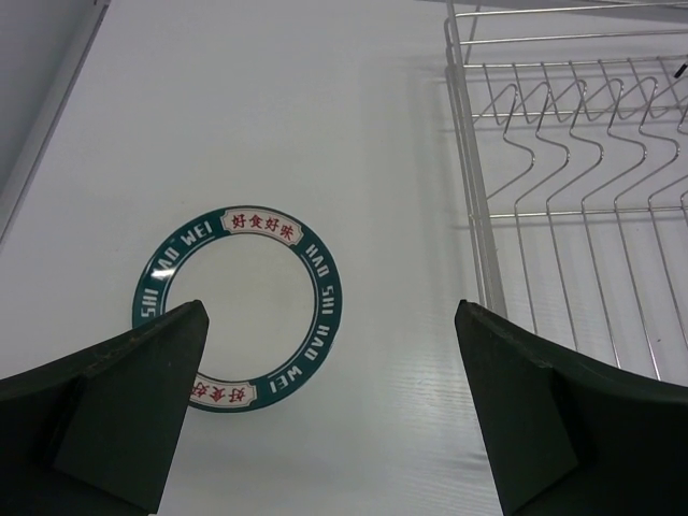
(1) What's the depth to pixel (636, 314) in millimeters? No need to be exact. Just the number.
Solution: 366
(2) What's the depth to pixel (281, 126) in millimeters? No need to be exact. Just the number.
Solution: 445
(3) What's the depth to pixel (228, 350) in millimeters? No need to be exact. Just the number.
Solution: 363
